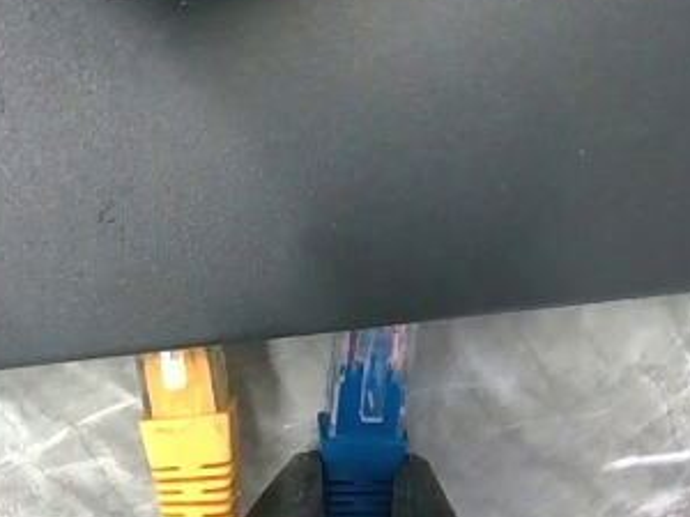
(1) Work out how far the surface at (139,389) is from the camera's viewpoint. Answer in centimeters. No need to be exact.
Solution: It's 15 centimeters away.
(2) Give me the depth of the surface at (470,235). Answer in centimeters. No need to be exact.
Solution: Depth: 12 centimeters.
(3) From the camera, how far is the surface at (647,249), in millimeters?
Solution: 117 millimeters.
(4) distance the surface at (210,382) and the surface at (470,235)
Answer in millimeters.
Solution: Just about 42 millimeters.
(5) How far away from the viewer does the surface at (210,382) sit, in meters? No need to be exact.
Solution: Approximately 0.13 meters.
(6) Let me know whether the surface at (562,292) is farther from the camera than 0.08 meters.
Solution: Yes
